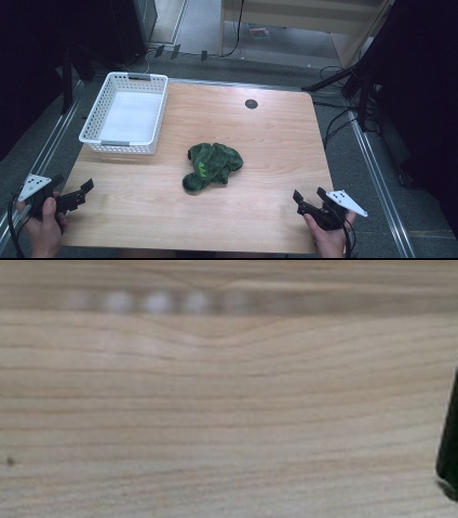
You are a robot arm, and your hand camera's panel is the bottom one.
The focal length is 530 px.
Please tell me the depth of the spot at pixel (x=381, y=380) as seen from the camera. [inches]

7 inches

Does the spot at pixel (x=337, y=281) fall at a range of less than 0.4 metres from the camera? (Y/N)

Y

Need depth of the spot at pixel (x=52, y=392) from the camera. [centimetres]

15 centimetres

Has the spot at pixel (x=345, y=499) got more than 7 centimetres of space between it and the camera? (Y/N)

Y

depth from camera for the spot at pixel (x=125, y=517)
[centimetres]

13 centimetres

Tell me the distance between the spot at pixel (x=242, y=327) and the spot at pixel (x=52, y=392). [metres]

0.07 metres

